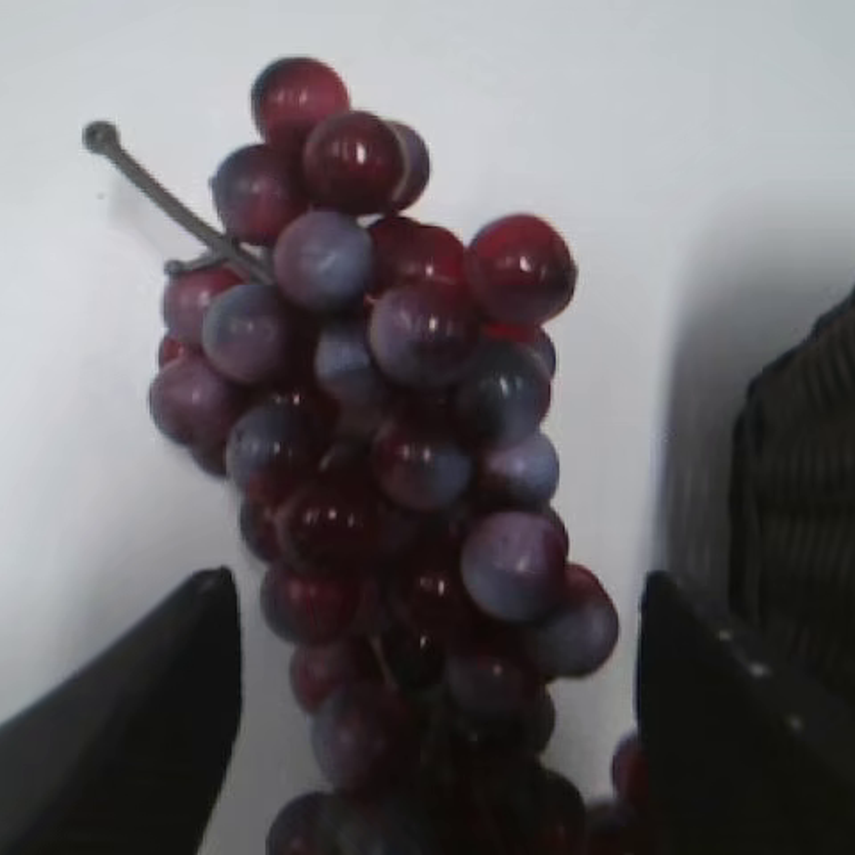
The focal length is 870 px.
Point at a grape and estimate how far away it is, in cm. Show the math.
Position in the image: (383, 481)
Edge pixels: (373, 455), (466, 486)
Size in the image = sqrt((466 - 373)**2 + (486 - 455)**2) = 98 px
Physical size ~ 1.7 cm
Distance = focal length * physical size / size in the image = 870 * 1.7 / 98 = 15.1 cm
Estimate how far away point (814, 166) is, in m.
0.249
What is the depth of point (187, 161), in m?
0.211
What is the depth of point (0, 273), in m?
0.200
